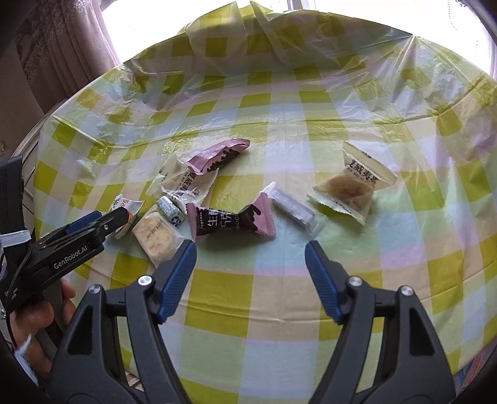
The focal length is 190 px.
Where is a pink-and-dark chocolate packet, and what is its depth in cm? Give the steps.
Pixel: (223, 152)
Endpoints: (213, 145), (224, 164)
Size in the image = sqrt((224 - 213)^2 + (164 - 145)^2) = 22 px
Actual size: about 2.6 cm
Depth = focal length * actual size / size in the image = 190 * 2.6 / 22 = 22.5 cm
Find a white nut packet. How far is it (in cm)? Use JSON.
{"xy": [347, 192], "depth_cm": 16.2}
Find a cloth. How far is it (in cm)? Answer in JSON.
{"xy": [299, 83], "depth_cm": 34.7}
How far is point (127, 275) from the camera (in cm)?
16.6
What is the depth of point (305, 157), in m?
0.217
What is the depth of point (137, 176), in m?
0.264
